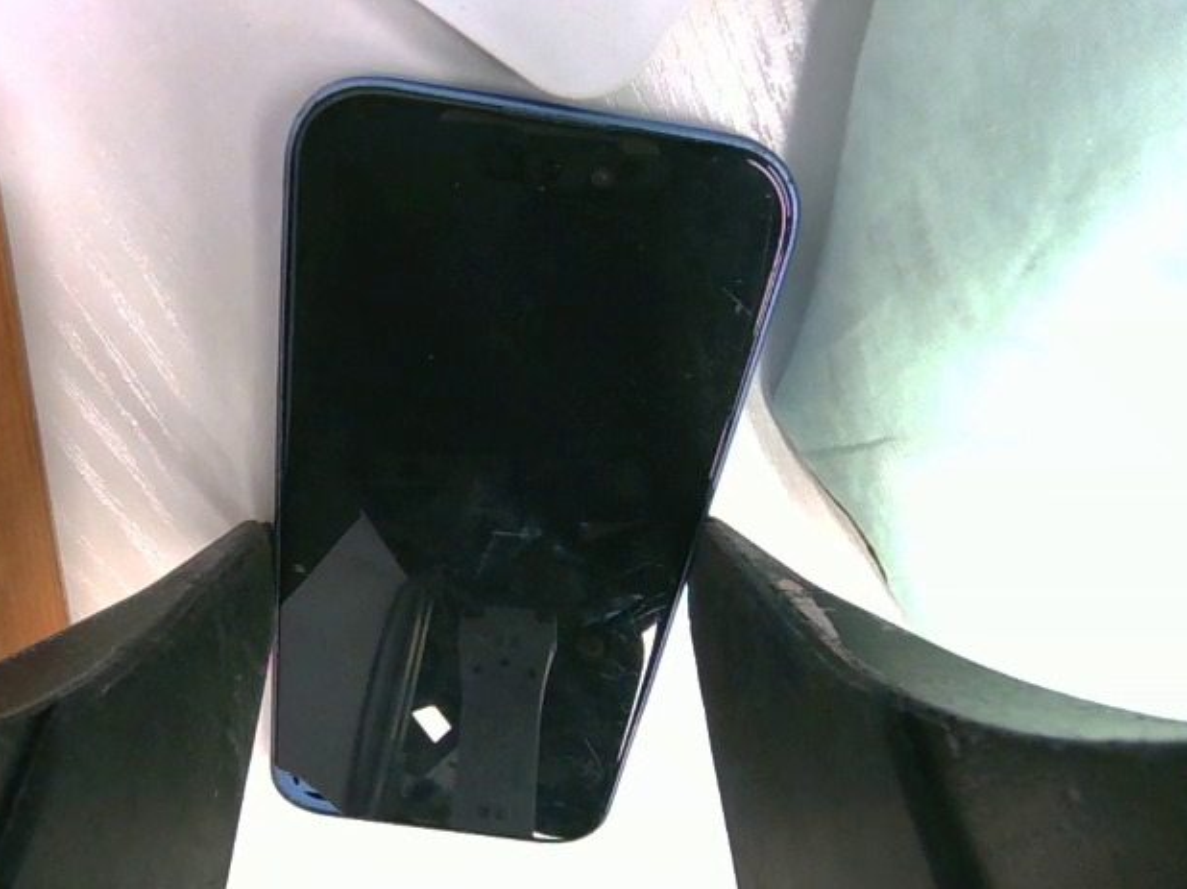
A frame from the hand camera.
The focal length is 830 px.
<question>Grasp planning: width of the phone?</question>
<answer>0.07 m</answer>
<question>What depth would a depth sensor at the camera report for the phone?</question>
<answer>0.12 m</answer>
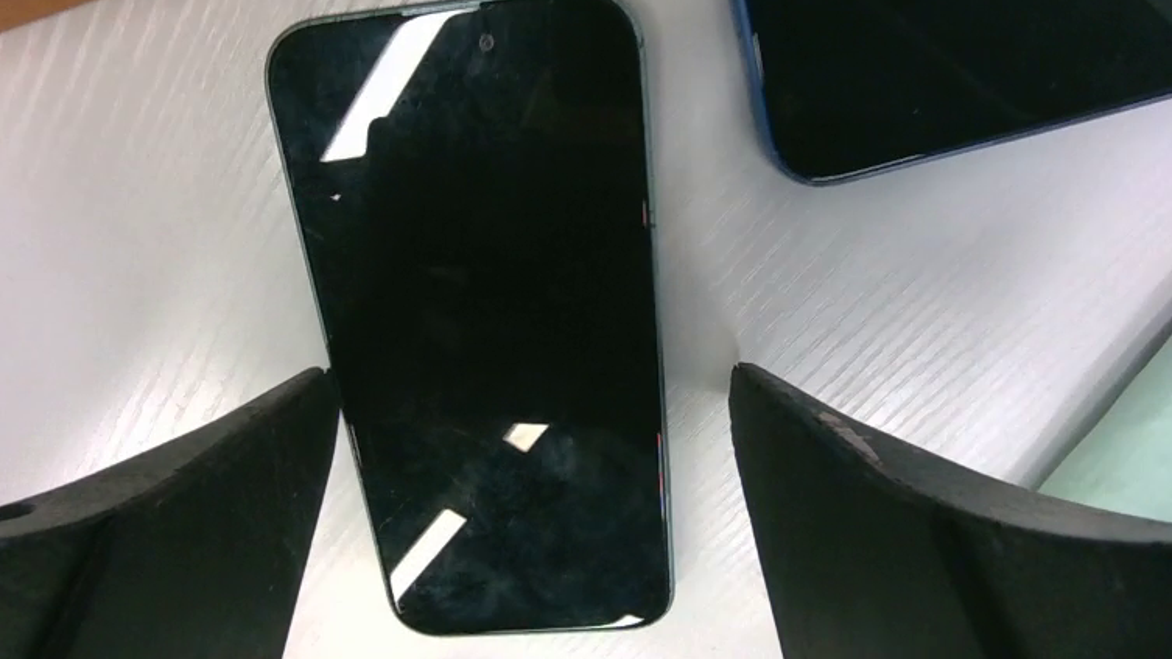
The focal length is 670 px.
<question>What depth would a depth sensor at the camera report for the green cloth?</question>
<answer>0.14 m</answer>
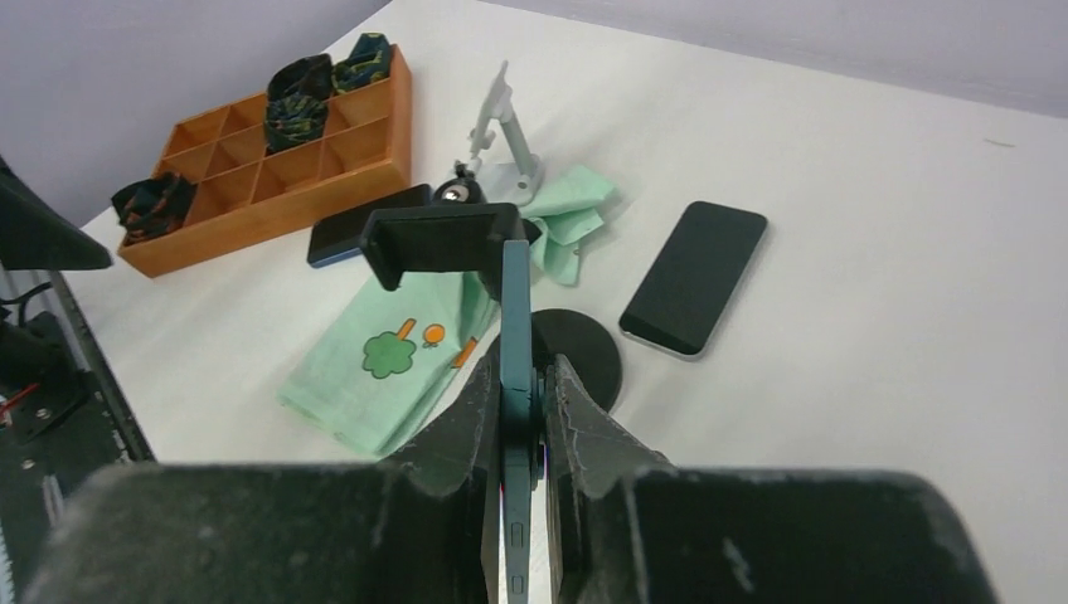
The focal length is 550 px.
<question>What depth would a depth sensor at the camera report for the green towel near (x=365, y=386)?</question>
<answer>0.46 m</answer>
